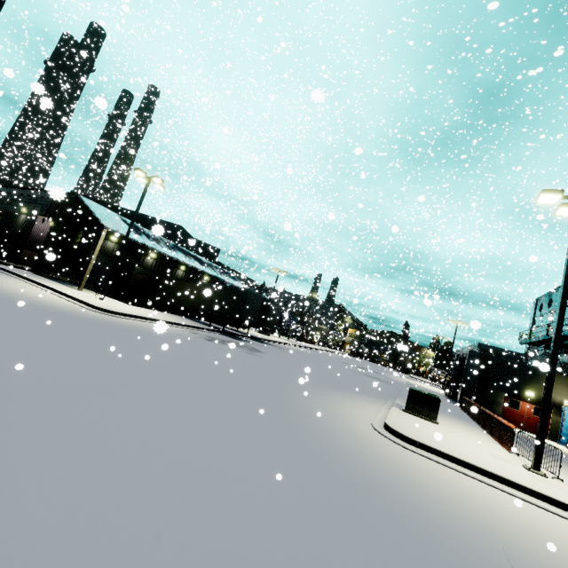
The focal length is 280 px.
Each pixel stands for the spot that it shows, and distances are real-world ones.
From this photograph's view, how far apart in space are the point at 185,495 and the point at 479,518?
5576mm

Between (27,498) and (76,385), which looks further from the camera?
(76,385)

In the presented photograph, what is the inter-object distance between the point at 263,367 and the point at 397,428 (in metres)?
7.27

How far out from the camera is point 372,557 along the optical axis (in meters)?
3.45

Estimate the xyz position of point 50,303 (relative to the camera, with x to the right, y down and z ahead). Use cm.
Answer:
(-1179, 96, 1431)

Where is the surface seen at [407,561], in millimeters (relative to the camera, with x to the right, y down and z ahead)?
(1559, 3492, 3576)

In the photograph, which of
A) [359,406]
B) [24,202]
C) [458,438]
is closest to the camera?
[458,438]

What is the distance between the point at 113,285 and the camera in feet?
99.9

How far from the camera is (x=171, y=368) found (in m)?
9.15

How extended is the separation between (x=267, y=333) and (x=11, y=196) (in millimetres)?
34234

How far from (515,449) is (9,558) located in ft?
33.2

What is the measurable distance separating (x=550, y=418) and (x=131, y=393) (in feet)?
96.5

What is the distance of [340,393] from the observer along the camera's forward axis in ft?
46.6

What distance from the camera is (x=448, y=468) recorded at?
25.6ft

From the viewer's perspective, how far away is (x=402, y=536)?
406cm

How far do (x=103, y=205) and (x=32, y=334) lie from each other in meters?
24.1

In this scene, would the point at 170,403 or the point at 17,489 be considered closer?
the point at 17,489

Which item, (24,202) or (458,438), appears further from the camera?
(24,202)

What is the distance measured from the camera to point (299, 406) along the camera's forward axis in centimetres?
946

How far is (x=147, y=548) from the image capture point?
2670 mm

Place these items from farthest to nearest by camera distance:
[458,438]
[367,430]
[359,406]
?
[359,406] → [458,438] → [367,430]

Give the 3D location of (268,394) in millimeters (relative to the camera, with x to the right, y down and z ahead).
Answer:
(-532, 3784, 9727)

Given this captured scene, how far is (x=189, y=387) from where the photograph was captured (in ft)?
25.7
